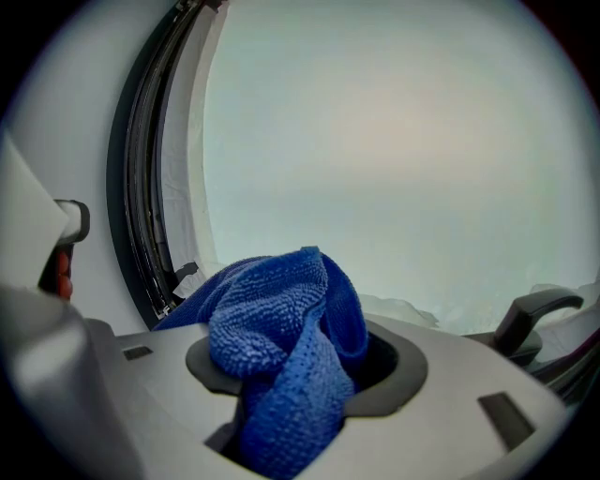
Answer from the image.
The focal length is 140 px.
d(the point at <211, 186>, the point at <194, 250>) (centimetres)	11
estimated depth of the point at <197, 145> (centimetres)	16
the point at <194, 250>/the point at <211, 186> farther from lens	point at <194, 250>
camera range to the point at <282, 150> (centimetres)	12
measured depth of the point at <267, 152> (centimetres)	12
the point at <206, 167> depth value (centimetres)	16
est. distance the point at <282, 150> to the point at <209, 264> (centimetres)	20
the point at <209, 264> distance from lens (centimetres)	20
